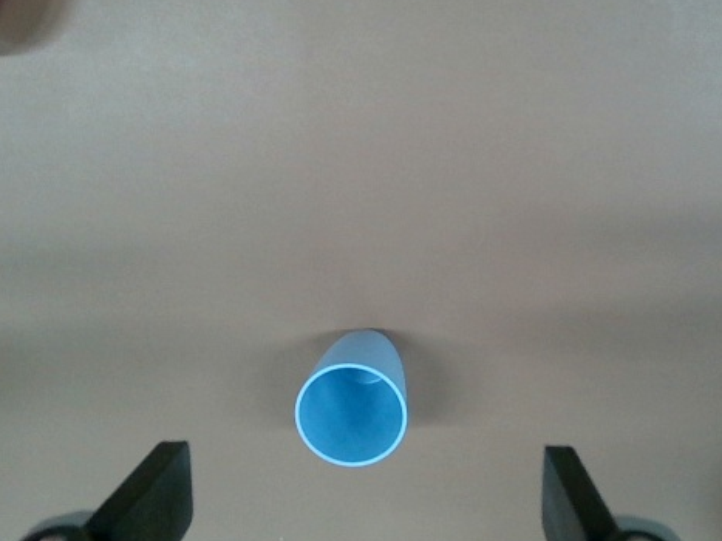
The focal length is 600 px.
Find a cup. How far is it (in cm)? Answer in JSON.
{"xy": [351, 405], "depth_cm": 48.8}
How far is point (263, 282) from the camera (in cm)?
50.8
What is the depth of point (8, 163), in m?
0.49
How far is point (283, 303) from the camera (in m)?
0.51
